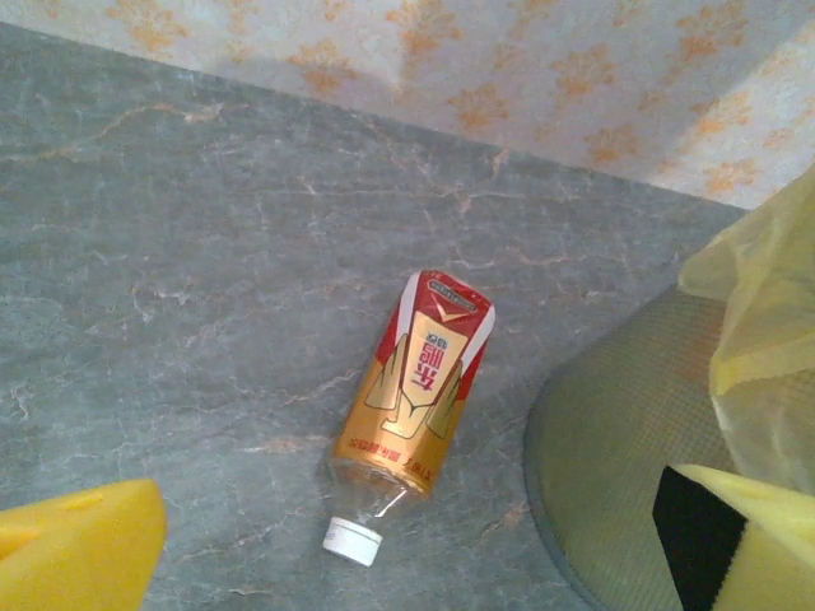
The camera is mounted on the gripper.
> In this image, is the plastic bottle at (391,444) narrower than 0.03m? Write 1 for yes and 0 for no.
0
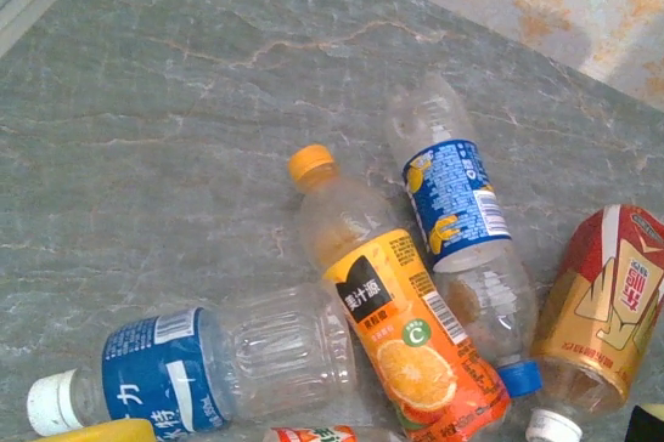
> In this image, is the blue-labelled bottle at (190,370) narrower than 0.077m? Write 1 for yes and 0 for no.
1
